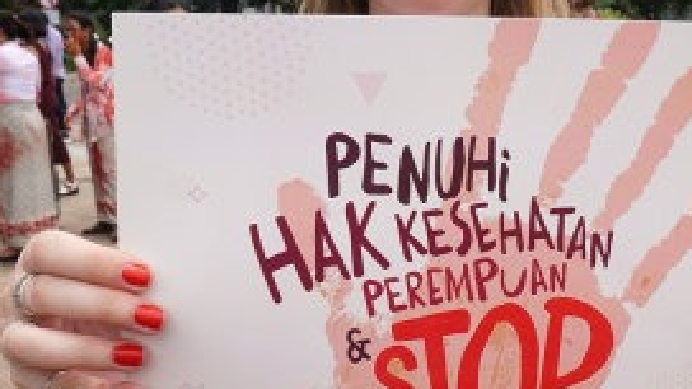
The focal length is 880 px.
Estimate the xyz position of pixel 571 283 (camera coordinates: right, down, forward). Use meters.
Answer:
(0.26, 0.10, 1.00)

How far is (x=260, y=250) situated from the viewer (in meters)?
1.01

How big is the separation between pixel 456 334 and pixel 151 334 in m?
0.35

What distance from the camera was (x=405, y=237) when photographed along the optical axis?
3.26ft

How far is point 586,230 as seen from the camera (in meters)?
0.99

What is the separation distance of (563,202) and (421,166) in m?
0.17

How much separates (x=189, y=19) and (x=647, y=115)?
1.70ft

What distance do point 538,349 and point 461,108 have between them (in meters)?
0.30

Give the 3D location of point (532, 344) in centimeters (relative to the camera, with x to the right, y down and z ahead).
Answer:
(22, 18, 101)

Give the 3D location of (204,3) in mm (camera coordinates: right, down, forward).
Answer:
(-4031, -5595, 26520)

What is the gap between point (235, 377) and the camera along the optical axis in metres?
1.03

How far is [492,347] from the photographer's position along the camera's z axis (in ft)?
3.33

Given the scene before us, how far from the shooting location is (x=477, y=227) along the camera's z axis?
0.99 metres

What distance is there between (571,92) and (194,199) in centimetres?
43

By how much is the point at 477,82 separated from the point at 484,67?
19 millimetres

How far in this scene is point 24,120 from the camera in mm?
7431

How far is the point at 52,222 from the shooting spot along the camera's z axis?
7671 mm

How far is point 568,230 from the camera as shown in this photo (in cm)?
99
